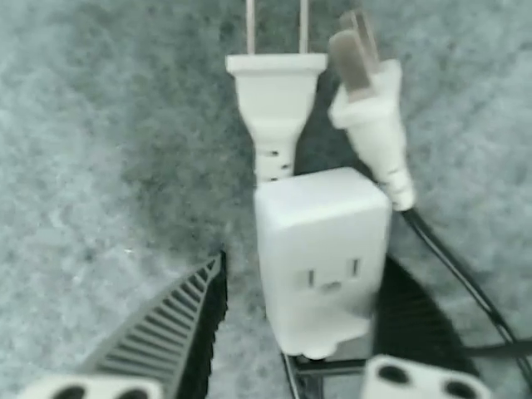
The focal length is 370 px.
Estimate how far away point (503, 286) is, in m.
0.12
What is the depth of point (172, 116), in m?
0.10
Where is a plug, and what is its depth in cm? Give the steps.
Pixel: (276, 83)
Edge pixels: (236, 96), (318, 75)
Size in pixels = sqrt((318 - 236)^2 + (96 - 75)^2) = 85 px
Real size ≈ 2.1 cm
Distance from the camera = focal length * real size / size in pixels = 370 * 2.1 / 85 = 9.1 cm
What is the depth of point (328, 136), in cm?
10.7
